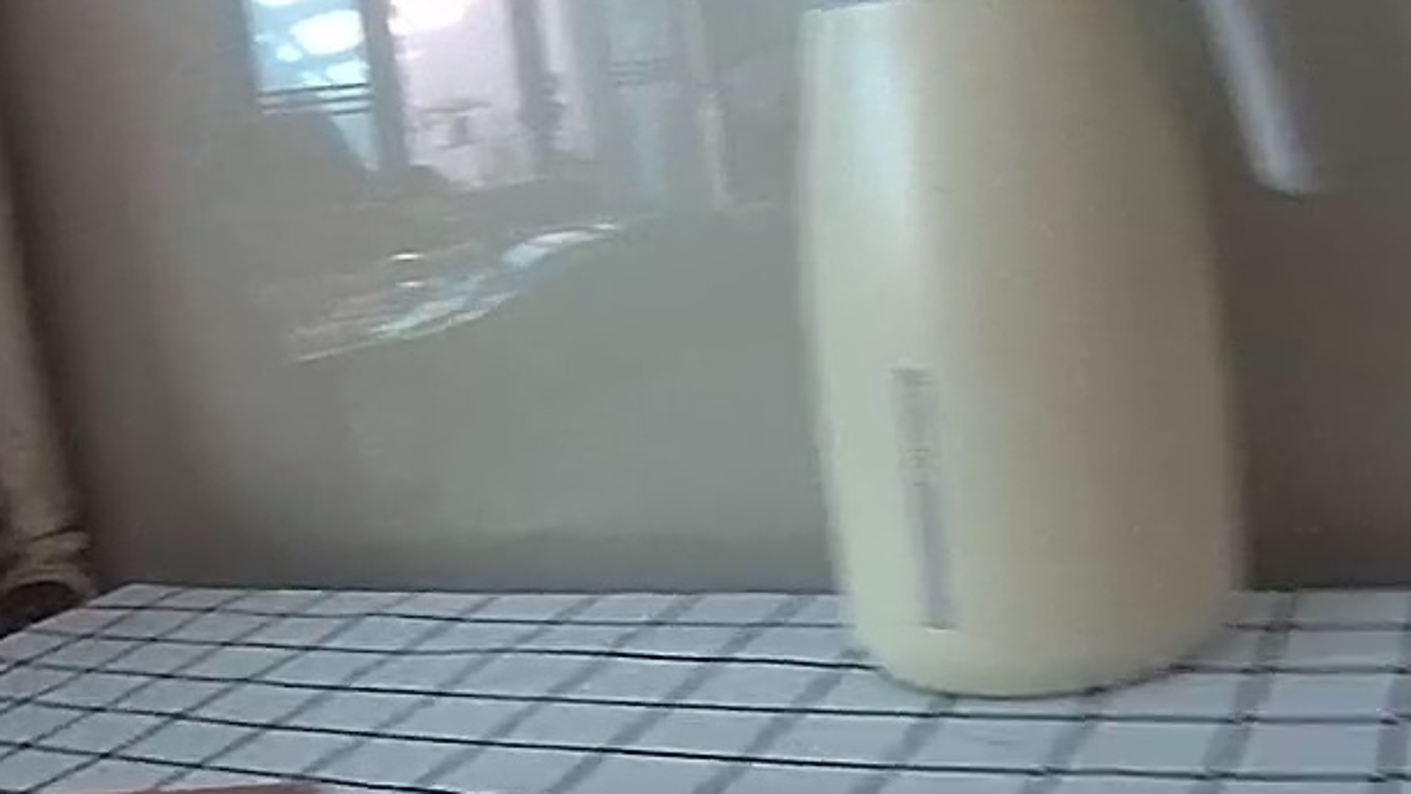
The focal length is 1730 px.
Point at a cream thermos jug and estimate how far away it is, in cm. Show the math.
Pixel: (1021, 383)
Edge pixels: (801, 243), (1208, 243)
Size in pixels = 1208 - 801 = 407 px
True size ~ 12.6 cm
Depth = focal length * true size / size in pixels = 1730 * 12.6 / 407 = 53.6 cm
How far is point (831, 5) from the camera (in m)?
0.517
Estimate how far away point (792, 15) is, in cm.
64.9
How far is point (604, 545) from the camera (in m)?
0.748
